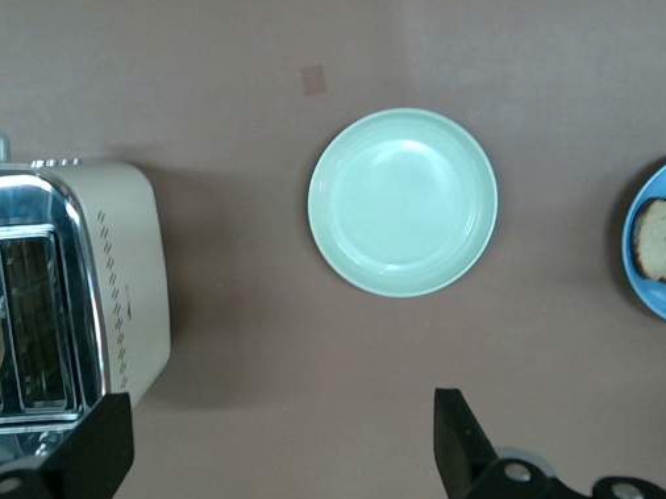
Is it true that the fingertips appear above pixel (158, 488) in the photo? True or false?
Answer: true
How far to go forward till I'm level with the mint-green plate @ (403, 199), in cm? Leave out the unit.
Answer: 39.4
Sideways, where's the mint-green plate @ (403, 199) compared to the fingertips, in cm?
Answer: right: 10.1
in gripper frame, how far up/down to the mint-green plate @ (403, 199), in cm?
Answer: up: 3.7
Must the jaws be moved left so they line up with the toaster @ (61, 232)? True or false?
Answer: true
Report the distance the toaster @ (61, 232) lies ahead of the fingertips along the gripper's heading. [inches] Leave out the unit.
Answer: 8.8
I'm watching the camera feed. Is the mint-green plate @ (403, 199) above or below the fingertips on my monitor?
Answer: above
